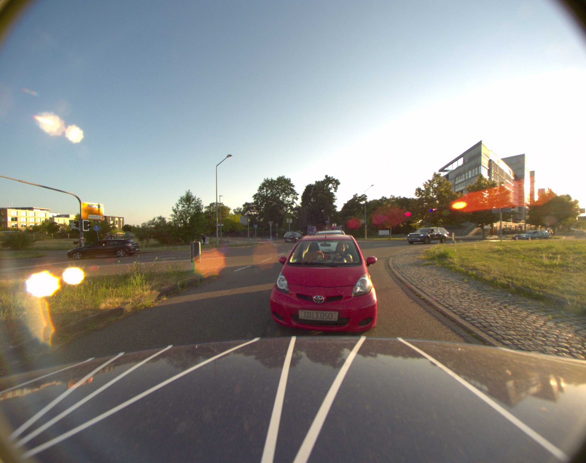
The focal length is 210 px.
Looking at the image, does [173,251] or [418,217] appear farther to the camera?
[418,217]

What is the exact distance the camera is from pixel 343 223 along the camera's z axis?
5817 cm

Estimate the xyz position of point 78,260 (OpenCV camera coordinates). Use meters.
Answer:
(-15.67, 1.96, 14.95)

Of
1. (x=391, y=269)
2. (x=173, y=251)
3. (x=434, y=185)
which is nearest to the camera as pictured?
(x=391, y=269)

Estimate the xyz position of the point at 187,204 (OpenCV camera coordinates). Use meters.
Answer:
(-14.83, -4.04, 28.73)

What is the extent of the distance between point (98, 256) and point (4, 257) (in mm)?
9355

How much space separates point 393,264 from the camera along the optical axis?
942cm

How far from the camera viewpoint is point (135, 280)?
5922 mm

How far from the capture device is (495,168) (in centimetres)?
7266

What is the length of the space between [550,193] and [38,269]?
86823 mm

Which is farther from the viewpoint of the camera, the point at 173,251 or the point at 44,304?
the point at 173,251

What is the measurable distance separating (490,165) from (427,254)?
85.0 m

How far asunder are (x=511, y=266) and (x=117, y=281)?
43.7 feet

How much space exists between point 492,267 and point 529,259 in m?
3.35

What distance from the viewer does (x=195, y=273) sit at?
292 inches

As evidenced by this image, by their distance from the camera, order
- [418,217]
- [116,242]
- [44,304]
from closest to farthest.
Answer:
[44,304] → [116,242] → [418,217]

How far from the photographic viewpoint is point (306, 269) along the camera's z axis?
4.69m

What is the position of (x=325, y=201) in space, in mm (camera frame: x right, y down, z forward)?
(7395, -7530, 48149)

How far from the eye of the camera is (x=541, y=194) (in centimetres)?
5199

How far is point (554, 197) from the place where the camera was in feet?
163

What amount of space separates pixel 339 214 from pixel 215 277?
57751mm

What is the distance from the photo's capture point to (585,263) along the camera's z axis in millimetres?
7285
